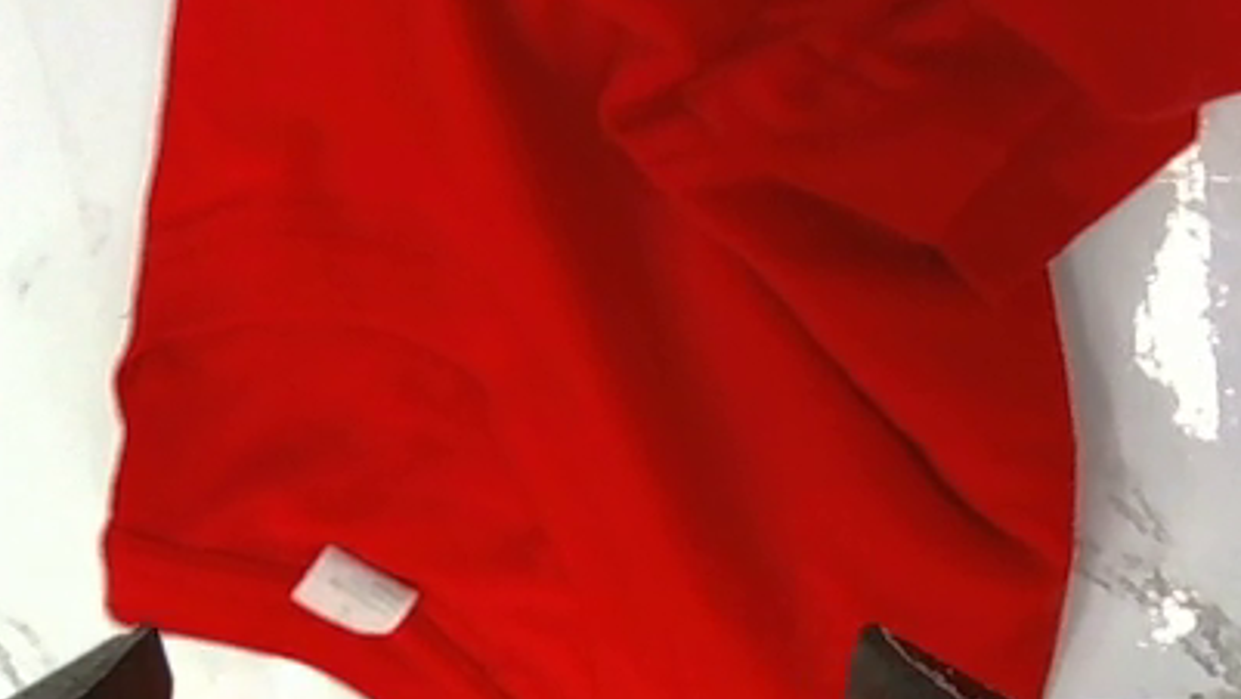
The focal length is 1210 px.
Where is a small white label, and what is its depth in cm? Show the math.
Pixel: (354, 589)
Edges: (306, 571), (399, 620)
Apparent size = sqrt((399 - 306)^2 + (620 - 571)^2) = 105 px
Physical size ≈ 2.5 cm
Distance from the camera = focal length * physical size / apparent size = 1210 * 2.5 / 105 = 28.8 cm
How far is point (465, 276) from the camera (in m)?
0.266
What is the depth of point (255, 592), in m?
0.296
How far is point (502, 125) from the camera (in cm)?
23.1
